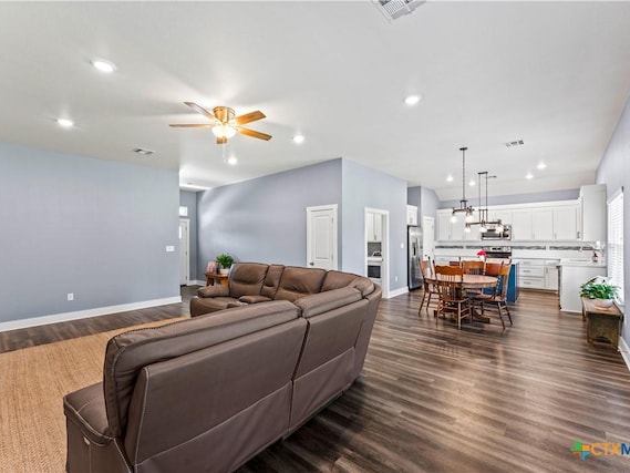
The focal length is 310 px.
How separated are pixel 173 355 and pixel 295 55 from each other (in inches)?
93.4

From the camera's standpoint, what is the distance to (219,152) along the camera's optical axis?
529 cm

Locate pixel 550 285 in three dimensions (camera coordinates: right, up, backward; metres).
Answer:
(5.93, -1.23, -7.82)

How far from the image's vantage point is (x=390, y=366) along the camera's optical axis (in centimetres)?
325

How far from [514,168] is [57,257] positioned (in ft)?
29.0

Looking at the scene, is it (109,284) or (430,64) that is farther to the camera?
(109,284)

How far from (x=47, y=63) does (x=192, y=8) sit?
157 cm

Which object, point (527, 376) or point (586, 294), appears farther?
point (586, 294)

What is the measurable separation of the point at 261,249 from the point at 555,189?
786 cm

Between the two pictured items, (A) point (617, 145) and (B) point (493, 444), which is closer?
(B) point (493, 444)

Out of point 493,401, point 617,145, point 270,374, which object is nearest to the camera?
point 270,374

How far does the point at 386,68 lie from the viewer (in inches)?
106

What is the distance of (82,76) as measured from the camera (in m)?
2.78

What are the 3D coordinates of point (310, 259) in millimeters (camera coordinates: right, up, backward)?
(-95, -467, -6136)

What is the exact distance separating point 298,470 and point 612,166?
5586 millimetres

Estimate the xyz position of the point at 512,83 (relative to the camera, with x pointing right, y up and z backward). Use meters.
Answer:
(1.90, 1.47, -2.99)

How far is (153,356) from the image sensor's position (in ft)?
4.08

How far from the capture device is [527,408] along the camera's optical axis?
2466 millimetres

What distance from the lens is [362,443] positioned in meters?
2.03

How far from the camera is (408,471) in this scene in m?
1.80

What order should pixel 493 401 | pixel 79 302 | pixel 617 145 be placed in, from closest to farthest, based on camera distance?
pixel 493 401 < pixel 617 145 < pixel 79 302

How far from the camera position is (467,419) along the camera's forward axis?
2.31 m

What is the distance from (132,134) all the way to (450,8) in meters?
4.15
